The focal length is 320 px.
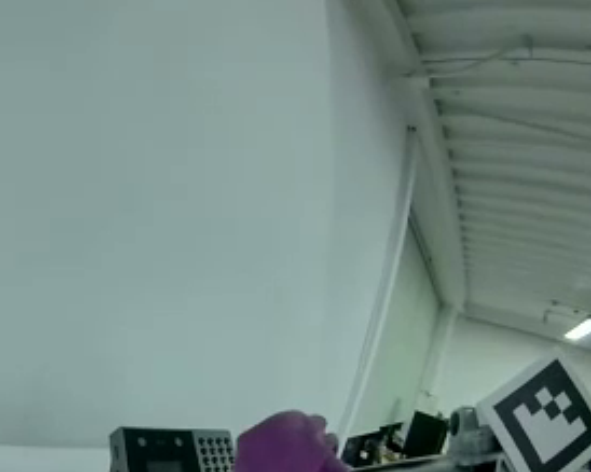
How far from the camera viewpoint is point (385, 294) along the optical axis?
179.6cm

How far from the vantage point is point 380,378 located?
257.9cm

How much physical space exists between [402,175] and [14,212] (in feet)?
6.462

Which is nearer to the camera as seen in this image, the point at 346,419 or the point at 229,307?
the point at 229,307

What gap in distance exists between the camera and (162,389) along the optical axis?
0.596 meters

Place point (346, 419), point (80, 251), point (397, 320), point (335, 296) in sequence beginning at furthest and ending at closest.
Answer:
point (397, 320) > point (346, 419) > point (335, 296) > point (80, 251)

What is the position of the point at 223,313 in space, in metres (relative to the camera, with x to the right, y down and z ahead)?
(-0.170, 0.183, 0.764)

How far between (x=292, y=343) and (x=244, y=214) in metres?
0.477

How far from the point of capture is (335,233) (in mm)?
1280

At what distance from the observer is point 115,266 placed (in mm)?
523

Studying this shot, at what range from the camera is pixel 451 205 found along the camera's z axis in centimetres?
289.5

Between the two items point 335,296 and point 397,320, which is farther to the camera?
point 397,320

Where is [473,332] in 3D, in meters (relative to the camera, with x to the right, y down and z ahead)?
(2.450, 1.139, 4.312)

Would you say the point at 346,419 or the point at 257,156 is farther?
the point at 346,419

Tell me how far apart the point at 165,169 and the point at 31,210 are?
27.6 centimetres

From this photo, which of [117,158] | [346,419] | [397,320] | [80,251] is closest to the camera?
[80,251]

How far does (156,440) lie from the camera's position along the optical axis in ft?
0.849

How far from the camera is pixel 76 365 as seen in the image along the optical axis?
43.7 centimetres

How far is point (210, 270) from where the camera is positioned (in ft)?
2.389

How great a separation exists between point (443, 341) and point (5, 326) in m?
4.944

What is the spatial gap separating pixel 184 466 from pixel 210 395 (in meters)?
0.501

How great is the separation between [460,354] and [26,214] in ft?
16.042

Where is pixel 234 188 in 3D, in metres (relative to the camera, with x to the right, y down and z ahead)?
(-0.141, -0.116, 0.800)
